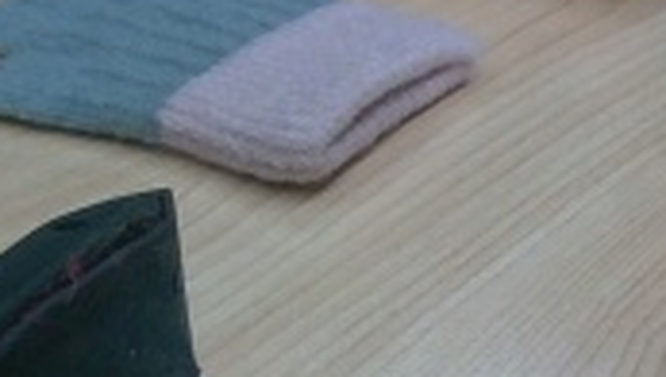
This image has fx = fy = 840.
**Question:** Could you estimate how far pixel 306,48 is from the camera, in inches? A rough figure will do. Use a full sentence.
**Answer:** The camera is separated from pixel 306,48 by 10 inches.

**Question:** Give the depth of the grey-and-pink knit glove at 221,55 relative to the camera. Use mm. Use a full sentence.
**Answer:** The distance between the lens and the grey-and-pink knit glove at 221,55 is 257 millimeters.

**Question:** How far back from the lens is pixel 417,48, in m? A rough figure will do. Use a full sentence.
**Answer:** Pixel 417,48 is at a depth of 0.24 meters.

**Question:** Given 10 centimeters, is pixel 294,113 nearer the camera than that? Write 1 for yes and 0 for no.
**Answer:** 0

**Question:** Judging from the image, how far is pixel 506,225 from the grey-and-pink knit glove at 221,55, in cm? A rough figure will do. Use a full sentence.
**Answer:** The direct distance between pixel 506,225 and the grey-and-pink knit glove at 221,55 works out to 10 centimeters.

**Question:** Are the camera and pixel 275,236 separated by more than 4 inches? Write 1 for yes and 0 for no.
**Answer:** 1

